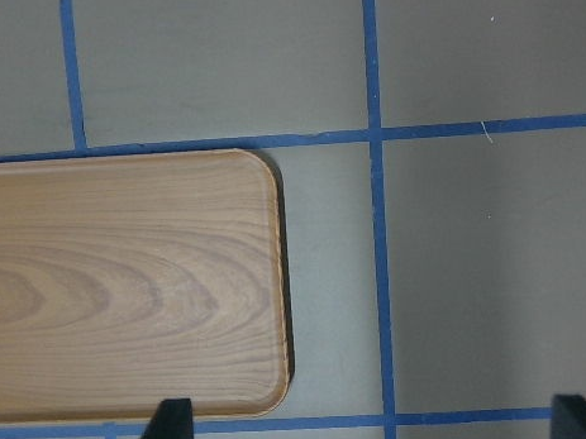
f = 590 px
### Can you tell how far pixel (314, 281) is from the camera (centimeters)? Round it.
49 cm

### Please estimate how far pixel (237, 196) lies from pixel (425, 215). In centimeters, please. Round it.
16 cm

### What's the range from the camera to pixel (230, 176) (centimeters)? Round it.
49 cm

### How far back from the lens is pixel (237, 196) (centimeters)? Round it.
49 cm

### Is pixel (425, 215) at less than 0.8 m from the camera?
Yep

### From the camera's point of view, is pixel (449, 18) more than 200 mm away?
Yep

